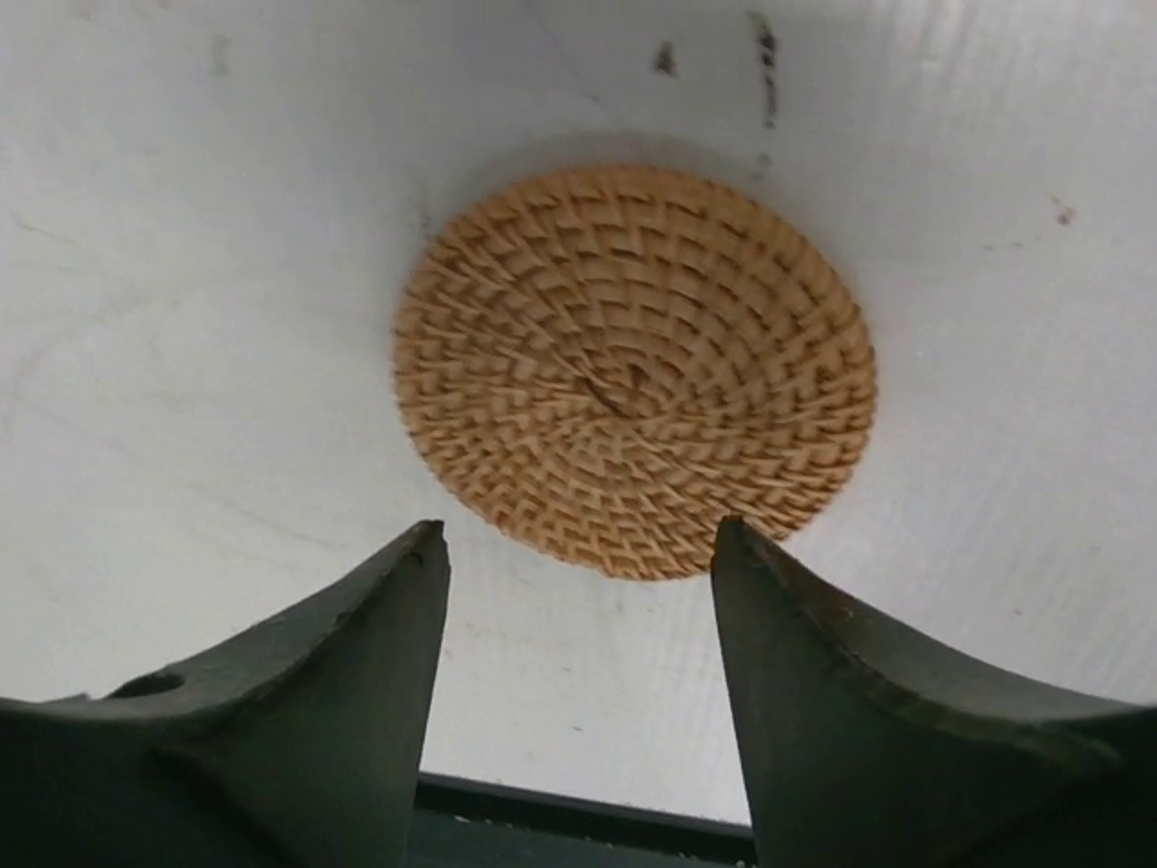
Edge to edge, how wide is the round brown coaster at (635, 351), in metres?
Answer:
About 0.097 metres across.
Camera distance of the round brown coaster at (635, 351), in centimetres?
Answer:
It's about 15.3 centimetres away.
